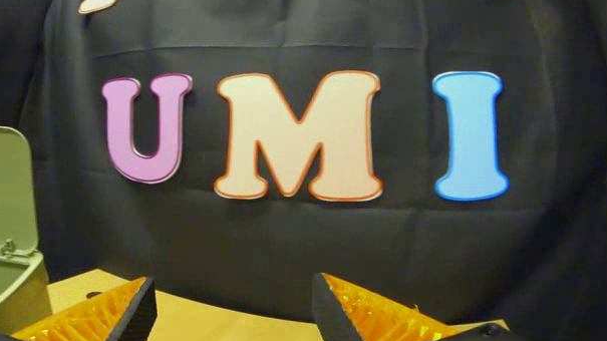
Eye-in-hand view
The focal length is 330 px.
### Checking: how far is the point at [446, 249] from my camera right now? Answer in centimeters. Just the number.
63.2

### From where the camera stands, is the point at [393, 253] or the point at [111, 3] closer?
point at [393, 253]

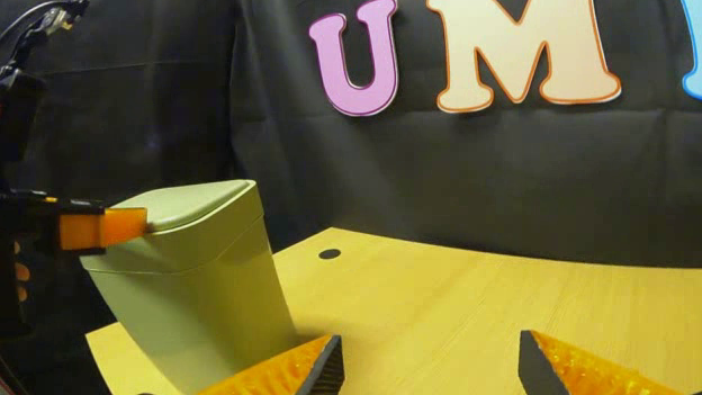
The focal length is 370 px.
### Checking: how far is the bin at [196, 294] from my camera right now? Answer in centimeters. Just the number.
33.2

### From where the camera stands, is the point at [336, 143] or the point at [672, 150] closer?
point at [672, 150]

